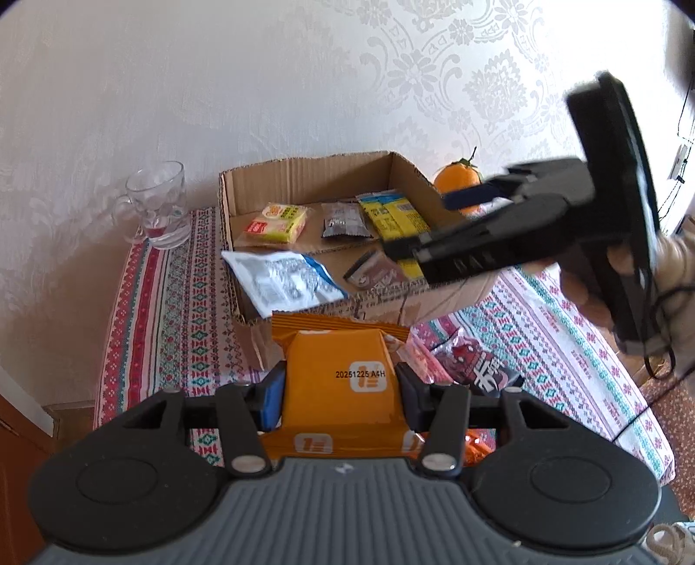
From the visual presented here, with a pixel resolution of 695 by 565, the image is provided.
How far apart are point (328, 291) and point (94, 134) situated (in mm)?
384

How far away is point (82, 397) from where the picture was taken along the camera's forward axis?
0.617 m

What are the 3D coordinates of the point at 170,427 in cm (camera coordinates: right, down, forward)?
(-4.5, 3.5, 6.9)

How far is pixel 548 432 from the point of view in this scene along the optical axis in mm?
63

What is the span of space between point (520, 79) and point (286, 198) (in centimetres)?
48.4

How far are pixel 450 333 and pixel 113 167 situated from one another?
1.583 feet

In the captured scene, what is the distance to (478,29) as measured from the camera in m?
0.355

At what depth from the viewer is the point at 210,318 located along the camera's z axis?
30.9 centimetres

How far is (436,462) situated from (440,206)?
0.360 m

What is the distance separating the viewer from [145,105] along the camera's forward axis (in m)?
0.308

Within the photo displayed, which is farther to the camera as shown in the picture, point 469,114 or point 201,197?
point 469,114

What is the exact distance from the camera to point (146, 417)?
0.076m

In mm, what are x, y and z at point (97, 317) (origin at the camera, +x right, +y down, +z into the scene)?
(-476, 49, 490)

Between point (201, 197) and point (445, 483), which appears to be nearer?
point (445, 483)

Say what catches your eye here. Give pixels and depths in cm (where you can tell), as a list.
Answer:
- clear glass mug (155, 204)
- orange packet (339, 382): 12.9 cm
- red-and-green patterned tablecloth (161, 304): 31.7 cm

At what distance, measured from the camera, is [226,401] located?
0.280ft

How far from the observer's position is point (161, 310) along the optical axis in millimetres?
311

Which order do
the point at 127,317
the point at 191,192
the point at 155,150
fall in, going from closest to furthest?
1. the point at 127,317
2. the point at 155,150
3. the point at 191,192
